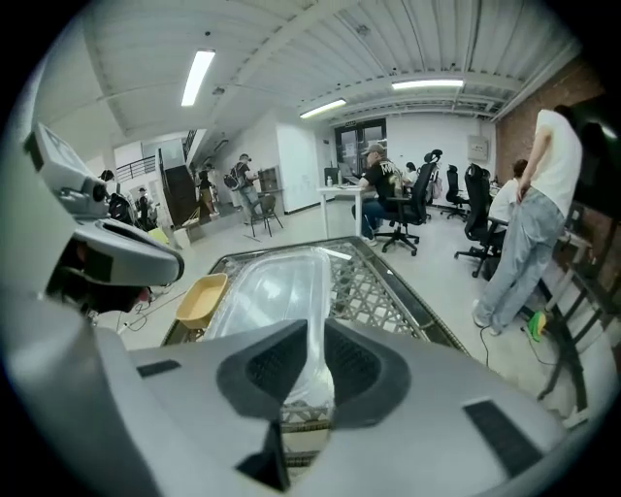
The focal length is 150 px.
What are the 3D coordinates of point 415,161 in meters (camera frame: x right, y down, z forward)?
(2.927, -2.501, 3.393)

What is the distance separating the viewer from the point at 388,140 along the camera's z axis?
143.10 inches

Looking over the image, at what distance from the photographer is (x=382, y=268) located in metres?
0.423

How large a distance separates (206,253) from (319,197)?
12.030 feet

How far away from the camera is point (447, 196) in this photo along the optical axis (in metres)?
2.609

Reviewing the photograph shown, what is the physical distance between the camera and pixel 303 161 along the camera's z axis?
3805mm

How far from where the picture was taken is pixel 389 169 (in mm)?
1384

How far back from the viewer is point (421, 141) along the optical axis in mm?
3033

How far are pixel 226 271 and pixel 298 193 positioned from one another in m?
3.864

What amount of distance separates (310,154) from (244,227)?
2.819 meters

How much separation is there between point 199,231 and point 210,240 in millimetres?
512

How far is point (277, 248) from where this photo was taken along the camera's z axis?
0.613m

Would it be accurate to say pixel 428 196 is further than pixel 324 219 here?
Yes

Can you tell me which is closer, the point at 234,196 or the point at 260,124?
the point at 260,124

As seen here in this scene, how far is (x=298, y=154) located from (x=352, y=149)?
2.187m

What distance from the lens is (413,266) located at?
1.406 m

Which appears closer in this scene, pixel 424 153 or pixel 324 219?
pixel 324 219

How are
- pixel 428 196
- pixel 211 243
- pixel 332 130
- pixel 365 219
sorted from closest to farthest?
pixel 365 219 < pixel 428 196 < pixel 211 243 < pixel 332 130

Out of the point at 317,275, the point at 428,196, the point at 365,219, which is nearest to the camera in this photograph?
the point at 317,275

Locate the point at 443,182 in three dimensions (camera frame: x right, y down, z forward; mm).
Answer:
(3583, -1800, 3086)

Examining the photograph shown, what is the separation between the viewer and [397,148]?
3576 mm

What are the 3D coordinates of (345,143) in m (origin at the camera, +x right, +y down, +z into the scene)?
(1.110, -3.743, 4.534)

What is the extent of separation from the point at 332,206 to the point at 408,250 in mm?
2984
